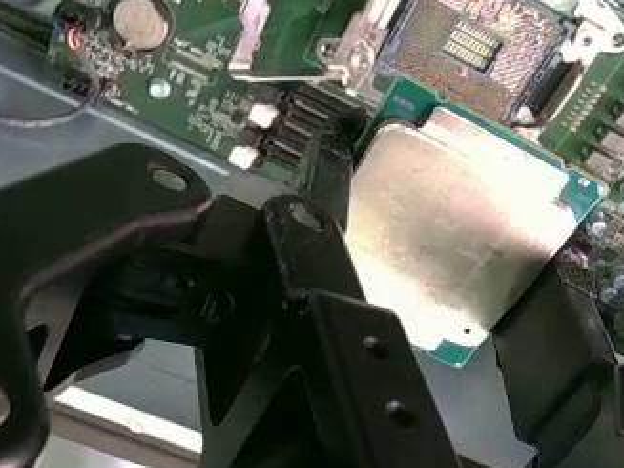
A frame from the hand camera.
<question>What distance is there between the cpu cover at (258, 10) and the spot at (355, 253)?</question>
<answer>115 mm</answer>
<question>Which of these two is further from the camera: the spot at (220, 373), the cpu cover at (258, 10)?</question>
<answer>the cpu cover at (258, 10)</answer>
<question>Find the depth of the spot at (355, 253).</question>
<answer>145 mm</answer>
